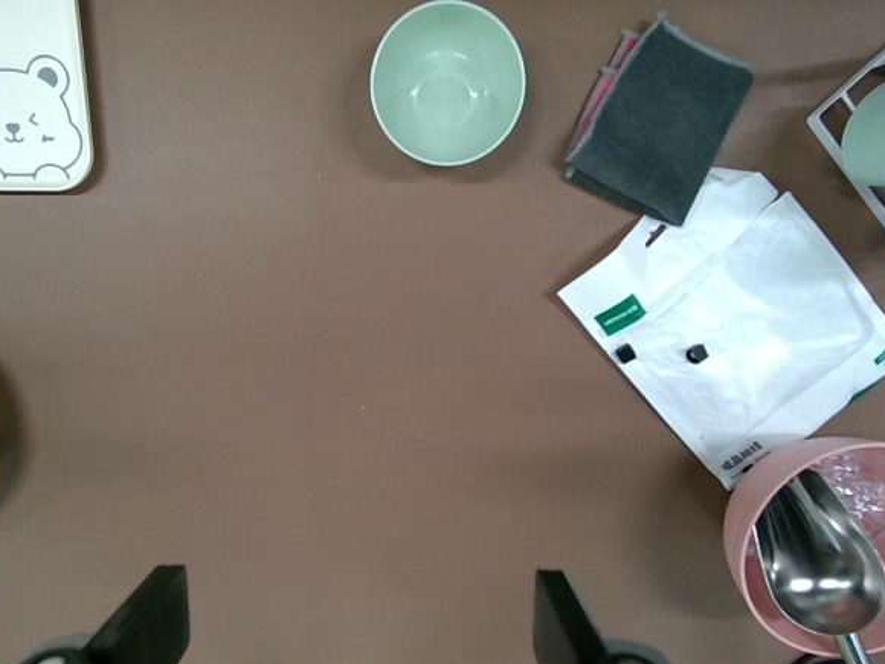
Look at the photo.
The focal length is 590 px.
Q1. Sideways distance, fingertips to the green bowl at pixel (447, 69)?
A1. 4.9 centimetres to the right

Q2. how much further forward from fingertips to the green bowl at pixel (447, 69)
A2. 35.5 centimetres

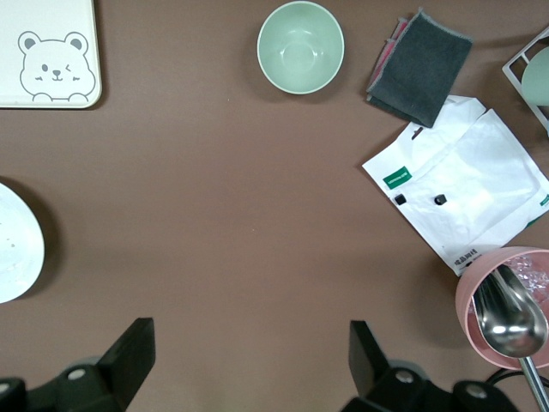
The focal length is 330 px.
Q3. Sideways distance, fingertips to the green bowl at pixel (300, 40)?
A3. 4.9 centimetres to the right

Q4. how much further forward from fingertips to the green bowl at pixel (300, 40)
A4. 35.6 centimetres

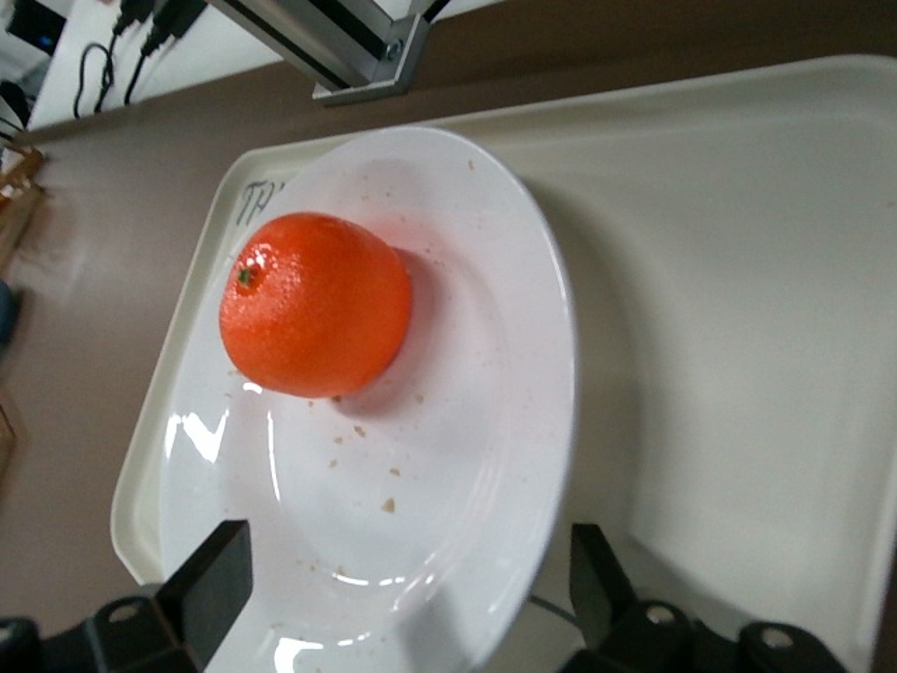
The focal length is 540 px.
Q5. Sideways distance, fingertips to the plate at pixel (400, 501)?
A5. 0.9 centimetres to the left

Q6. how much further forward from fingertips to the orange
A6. 3.0 centimetres

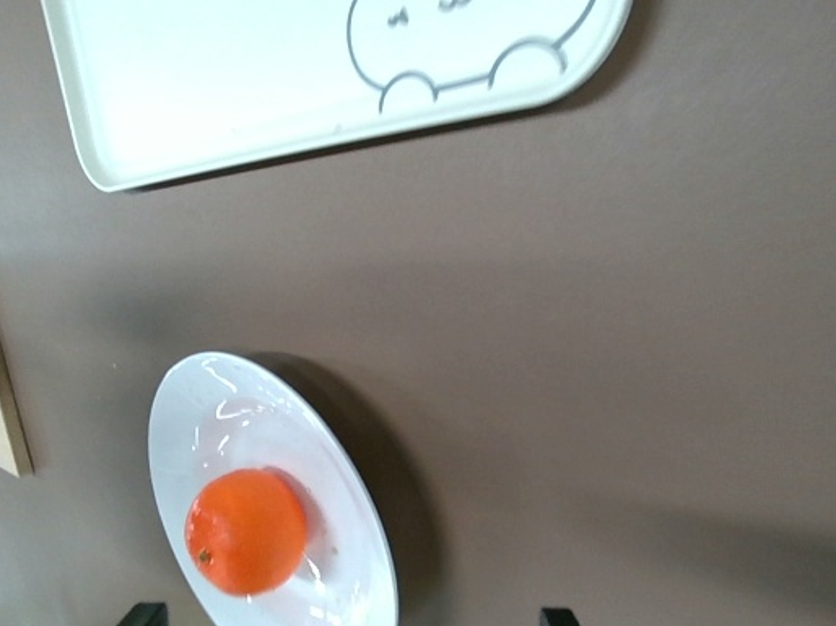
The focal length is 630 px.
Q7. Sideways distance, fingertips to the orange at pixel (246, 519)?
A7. 7.4 centimetres to the left

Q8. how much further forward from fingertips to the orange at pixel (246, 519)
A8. 18.6 centimetres

